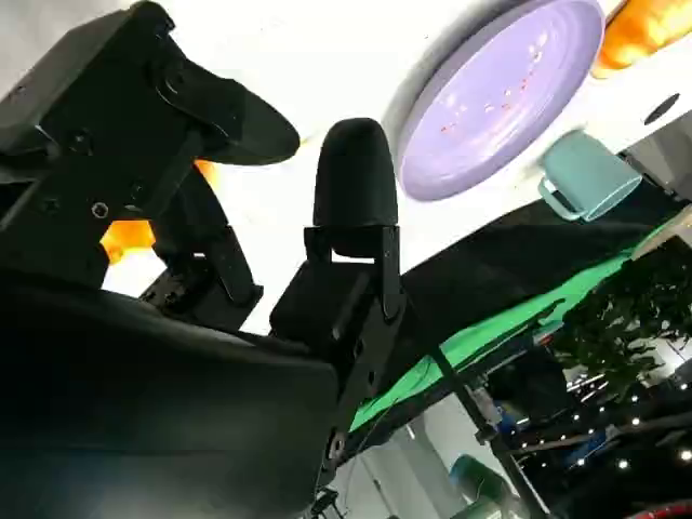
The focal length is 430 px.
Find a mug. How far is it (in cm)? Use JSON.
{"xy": [584, 178], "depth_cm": 50.4}
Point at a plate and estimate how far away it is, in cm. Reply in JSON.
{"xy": [497, 97], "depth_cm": 36.4}
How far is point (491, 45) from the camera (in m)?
0.302
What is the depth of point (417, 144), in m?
0.349
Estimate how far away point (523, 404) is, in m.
2.835
